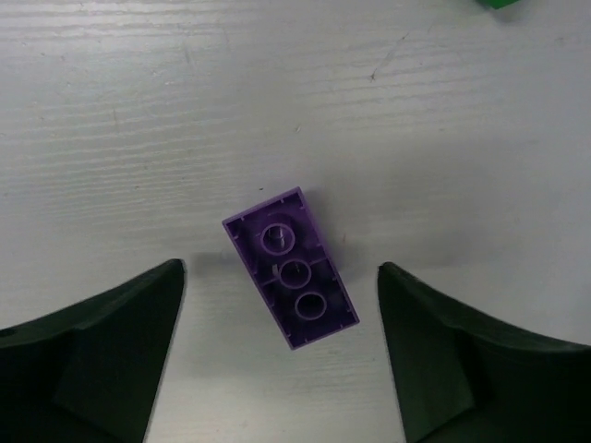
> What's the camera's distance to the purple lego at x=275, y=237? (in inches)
The estimated depth of the purple lego at x=275, y=237 from the camera is 5.6 in.
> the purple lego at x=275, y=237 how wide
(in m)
To fit around the purple lego at x=275, y=237, the fingers should spread 0.031 m.
